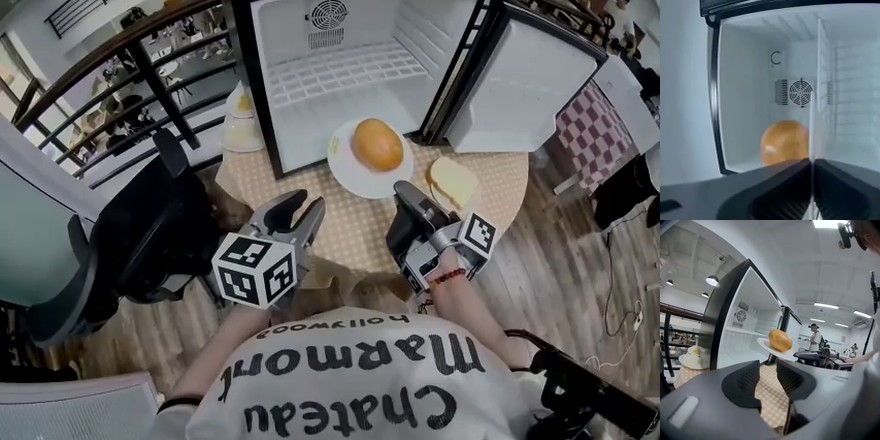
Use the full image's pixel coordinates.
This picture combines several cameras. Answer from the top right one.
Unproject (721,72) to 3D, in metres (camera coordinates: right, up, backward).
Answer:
(-0.120, 0.086, -0.363)

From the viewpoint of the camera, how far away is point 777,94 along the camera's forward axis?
52.9 cm

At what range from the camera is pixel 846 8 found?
0.207 m

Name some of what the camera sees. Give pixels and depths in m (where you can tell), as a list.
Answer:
- orange bun (785, 141): 0.145 m
- open fridge (814, 79)

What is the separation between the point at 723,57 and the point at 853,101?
398 mm

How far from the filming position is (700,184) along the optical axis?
7.5 cm

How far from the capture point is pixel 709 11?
0.293 metres

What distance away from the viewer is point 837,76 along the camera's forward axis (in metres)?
0.434

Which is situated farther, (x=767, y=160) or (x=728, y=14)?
(x=728, y=14)

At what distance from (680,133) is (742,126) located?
1213 mm

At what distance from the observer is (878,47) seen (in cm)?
33.9

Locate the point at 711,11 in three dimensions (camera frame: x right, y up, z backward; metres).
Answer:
(-0.139, 0.206, -0.291)

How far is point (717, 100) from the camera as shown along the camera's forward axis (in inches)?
14.79

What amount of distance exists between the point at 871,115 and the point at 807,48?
12.19 inches

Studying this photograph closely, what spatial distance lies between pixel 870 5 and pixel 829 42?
0.766 feet

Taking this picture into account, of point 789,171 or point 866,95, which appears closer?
point 789,171

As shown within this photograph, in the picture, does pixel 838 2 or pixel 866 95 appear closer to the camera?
pixel 838 2

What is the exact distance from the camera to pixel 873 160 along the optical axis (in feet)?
1.162
